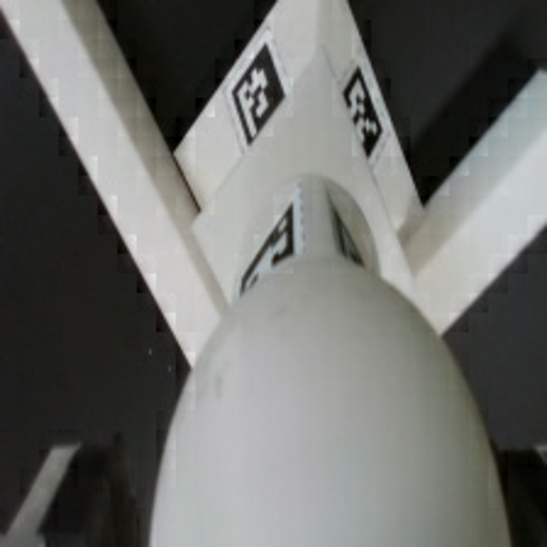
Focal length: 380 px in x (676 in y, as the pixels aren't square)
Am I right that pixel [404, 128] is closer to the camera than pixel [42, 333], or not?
yes
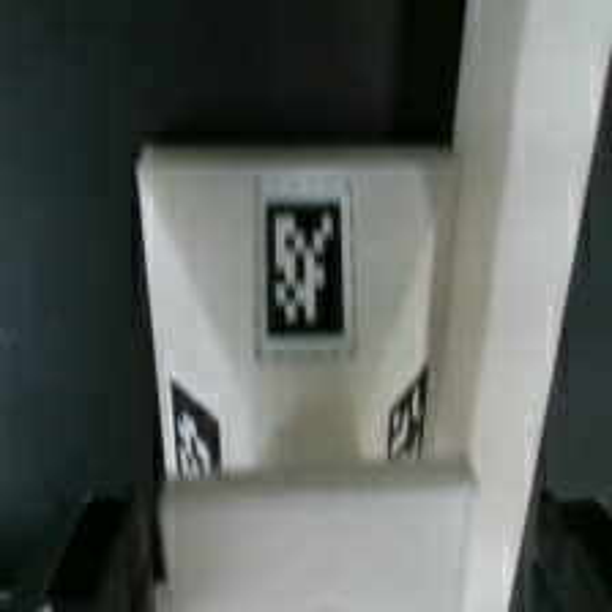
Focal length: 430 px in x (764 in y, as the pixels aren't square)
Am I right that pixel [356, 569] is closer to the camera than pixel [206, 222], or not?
yes
